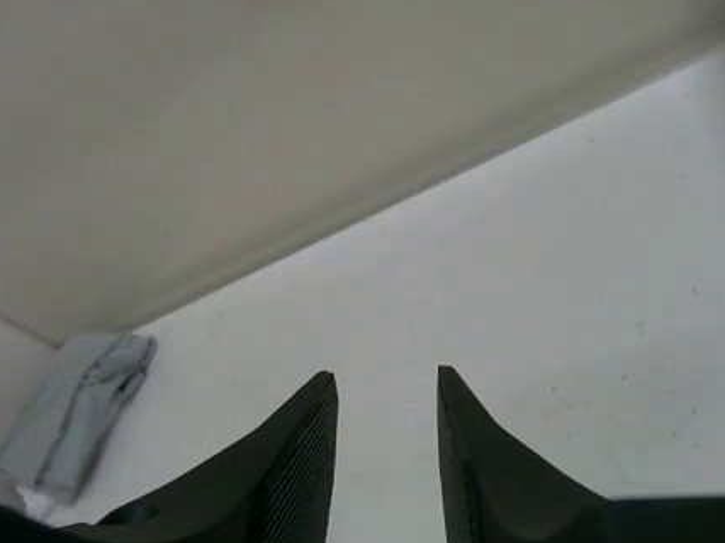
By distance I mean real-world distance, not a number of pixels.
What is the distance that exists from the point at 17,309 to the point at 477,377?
2.338 feet

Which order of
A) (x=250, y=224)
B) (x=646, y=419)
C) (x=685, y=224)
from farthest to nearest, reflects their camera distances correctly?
(x=250, y=224)
(x=685, y=224)
(x=646, y=419)

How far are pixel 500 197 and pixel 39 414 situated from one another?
629 millimetres

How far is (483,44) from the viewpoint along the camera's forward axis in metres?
0.60

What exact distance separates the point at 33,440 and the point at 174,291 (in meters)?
0.25

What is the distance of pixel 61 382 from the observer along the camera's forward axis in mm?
857

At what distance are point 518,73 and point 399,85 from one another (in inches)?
4.41

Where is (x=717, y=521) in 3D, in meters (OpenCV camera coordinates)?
(0.018, 0.012, 0.031)

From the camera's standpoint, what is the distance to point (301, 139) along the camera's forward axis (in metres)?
0.69

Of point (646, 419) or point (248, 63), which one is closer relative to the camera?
point (646, 419)

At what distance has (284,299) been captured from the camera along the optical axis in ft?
2.45

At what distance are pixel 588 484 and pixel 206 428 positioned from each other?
417 millimetres

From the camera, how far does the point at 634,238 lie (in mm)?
513

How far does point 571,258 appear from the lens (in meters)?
0.54

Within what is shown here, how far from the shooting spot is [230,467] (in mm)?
92

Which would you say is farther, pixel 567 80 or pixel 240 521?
pixel 567 80

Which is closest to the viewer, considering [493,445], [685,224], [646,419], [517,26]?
[493,445]

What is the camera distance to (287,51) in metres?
0.61

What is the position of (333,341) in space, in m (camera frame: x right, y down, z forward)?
(-0.028, 0.070, 0.659)

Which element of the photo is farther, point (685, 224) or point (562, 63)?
point (562, 63)

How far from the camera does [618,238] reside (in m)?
0.52

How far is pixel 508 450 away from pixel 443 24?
550mm

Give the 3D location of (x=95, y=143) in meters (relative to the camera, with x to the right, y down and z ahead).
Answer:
(-0.273, -0.131, 0.709)
